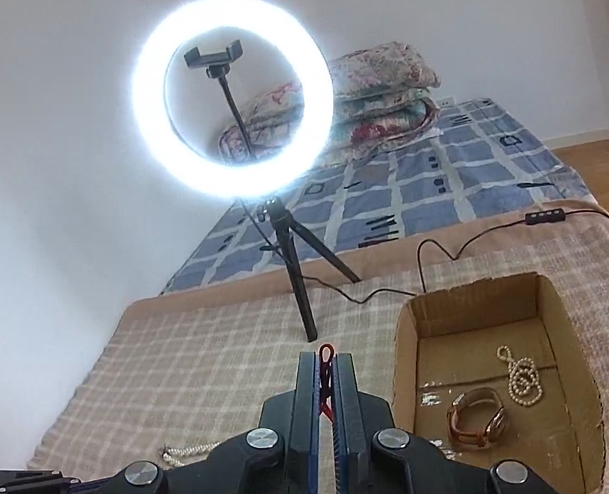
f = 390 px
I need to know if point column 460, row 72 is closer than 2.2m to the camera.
yes
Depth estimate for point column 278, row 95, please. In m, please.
1.185m
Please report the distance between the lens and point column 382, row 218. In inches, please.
32.2in
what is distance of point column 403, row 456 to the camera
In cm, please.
6.9cm
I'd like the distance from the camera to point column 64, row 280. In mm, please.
695mm
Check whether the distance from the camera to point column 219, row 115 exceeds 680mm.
yes
